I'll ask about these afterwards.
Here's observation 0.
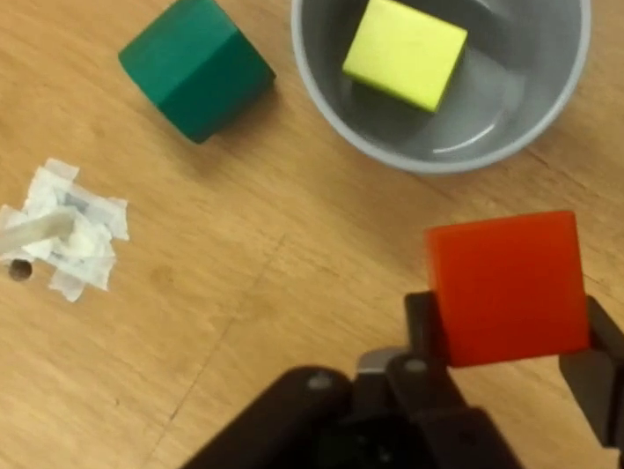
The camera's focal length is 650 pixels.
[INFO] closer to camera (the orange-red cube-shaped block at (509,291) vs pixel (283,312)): orange-red cube-shaped block at (509,291)
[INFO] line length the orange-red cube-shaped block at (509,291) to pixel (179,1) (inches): 5.9
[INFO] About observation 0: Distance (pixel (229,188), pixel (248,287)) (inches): 1.5
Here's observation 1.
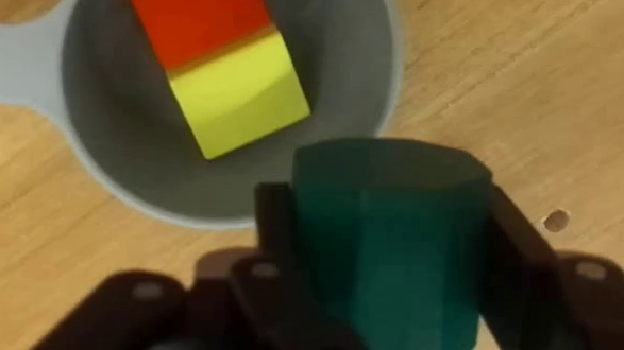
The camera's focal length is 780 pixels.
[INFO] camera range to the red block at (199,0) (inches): 7.8
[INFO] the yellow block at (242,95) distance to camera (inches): 8.6
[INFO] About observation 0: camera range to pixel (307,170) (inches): 9.7
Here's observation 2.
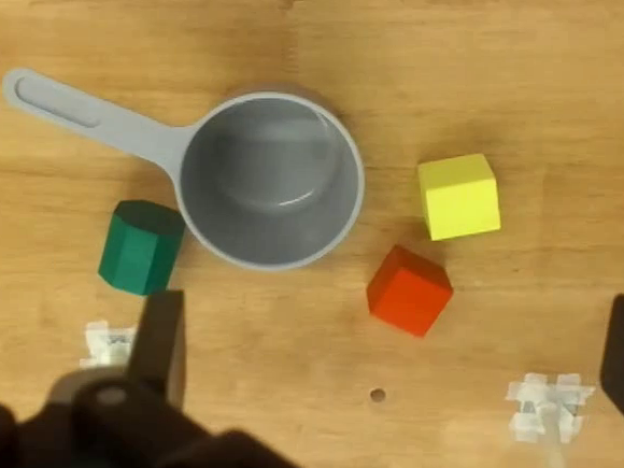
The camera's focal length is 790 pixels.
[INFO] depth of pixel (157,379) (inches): 4.8
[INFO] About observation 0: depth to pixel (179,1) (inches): 8.8
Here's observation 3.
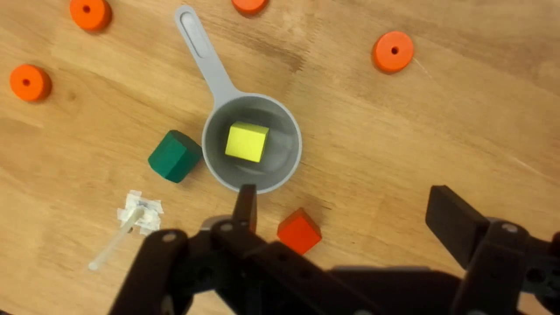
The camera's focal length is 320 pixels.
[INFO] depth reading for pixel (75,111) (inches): 13.2
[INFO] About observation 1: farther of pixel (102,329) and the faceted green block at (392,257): faceted green block at (392,257)
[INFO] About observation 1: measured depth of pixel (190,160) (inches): 8.9
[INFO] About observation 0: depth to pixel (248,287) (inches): 9.8
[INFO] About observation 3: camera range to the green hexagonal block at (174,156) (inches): 11.7
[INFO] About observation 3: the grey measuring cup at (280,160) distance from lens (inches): 12.9
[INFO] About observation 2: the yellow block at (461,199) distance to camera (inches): 15.5
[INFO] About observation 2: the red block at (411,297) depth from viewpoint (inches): 16.2
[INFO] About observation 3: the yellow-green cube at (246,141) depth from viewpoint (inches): 11.8
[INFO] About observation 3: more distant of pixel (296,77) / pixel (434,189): pixel (296,77)
